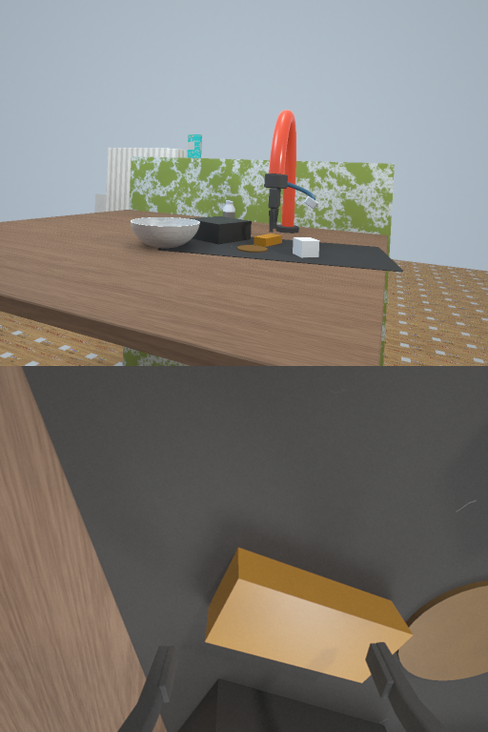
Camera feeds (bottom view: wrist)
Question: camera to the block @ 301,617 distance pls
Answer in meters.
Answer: Roughly 0.140 m

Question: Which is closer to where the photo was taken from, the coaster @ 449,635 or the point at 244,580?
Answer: The point at 244,580

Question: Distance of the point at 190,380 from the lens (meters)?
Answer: Roughly 0.107 m

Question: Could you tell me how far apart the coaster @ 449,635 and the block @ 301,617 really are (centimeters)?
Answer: Roughly 10.8 cm

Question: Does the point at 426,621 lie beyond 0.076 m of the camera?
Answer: Yes

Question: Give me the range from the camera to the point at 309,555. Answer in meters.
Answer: Roughly 0.150 m

